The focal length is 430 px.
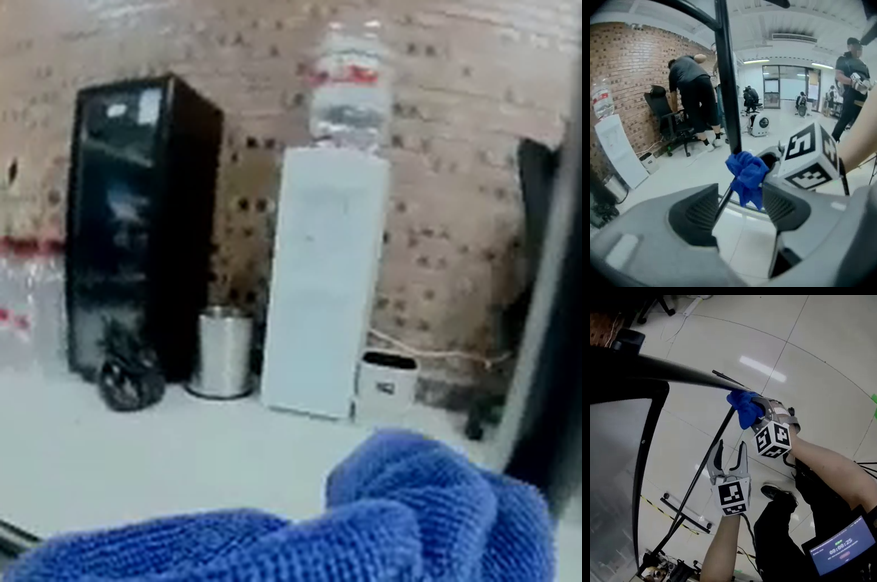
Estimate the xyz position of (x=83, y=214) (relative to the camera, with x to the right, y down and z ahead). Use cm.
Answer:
(-63.9, -25.7, 136.1)

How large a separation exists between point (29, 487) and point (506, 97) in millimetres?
1765

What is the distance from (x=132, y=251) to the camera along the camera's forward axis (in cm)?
132.4

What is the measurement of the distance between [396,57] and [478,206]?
594 mm

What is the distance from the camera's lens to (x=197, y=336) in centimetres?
140.5

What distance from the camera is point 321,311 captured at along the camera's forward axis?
1.24 meters

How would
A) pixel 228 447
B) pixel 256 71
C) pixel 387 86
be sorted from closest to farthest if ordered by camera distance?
pixel 228 447 → pixel 387 86 → pixel 256 71

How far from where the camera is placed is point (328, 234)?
1222 millimetres

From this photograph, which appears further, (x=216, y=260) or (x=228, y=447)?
(x=216, y=260)

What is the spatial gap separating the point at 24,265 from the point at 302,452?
114.5cm

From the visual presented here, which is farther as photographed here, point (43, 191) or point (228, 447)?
point (43, 191)

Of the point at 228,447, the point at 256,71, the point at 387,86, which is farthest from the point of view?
the point at 256,71

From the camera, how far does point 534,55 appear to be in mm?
1370

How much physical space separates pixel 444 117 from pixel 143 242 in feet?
3.47

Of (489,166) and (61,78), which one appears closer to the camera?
(489,166)

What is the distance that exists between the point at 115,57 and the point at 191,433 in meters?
1.57

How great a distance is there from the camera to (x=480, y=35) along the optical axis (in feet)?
4.64

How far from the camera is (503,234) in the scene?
56.05 inches

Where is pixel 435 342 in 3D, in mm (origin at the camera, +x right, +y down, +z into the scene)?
(520, 169, 1502)

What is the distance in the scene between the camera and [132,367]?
123.9 cm

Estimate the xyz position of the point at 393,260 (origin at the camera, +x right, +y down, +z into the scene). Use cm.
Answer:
(35.6, -11.9, 153.5)

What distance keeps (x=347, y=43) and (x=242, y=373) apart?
3.370 ft

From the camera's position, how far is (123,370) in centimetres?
123.5
